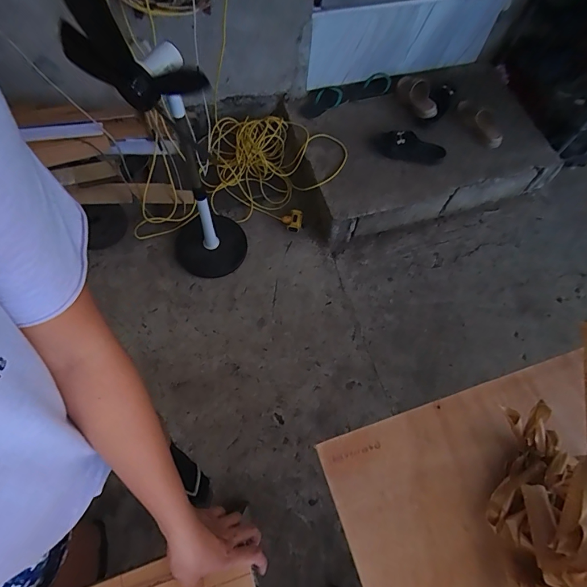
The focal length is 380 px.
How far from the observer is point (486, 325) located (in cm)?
148.9

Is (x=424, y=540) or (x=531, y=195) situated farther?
(x=531, y=195)

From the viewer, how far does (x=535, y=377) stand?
588mm

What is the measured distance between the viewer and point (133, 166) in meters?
1.536

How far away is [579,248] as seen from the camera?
62.74 inches

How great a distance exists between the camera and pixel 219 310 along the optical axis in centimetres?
146.4

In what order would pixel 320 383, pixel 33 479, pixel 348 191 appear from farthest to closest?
pixel 348 191 > pixel 320 383 > pixel 33 479

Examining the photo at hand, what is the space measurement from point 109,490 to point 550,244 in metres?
1.858

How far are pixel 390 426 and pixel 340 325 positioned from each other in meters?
0.903

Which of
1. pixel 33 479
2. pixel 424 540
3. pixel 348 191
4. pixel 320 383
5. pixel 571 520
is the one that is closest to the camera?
pixel 33 479

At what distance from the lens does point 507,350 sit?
1431 mm

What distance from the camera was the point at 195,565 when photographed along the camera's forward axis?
427mm

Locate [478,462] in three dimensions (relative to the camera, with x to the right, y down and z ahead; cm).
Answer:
(26.4, 24.1, 54.9)

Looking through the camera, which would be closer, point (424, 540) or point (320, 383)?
point (424, 540)

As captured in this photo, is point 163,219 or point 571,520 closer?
point 571,520

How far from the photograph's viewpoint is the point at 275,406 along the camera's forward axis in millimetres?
1326

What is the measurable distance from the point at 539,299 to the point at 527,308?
63 mm

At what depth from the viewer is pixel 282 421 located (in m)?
1.308

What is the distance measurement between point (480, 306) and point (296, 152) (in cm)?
99.8

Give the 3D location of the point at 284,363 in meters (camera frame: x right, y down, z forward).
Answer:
(-0.032, 0.251, 1.386)

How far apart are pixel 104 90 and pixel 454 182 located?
4.176ft

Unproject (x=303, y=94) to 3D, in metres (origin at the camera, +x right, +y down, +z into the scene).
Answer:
(0.045, -0.904, 1.748)

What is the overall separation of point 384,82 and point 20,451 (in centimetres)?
190.3
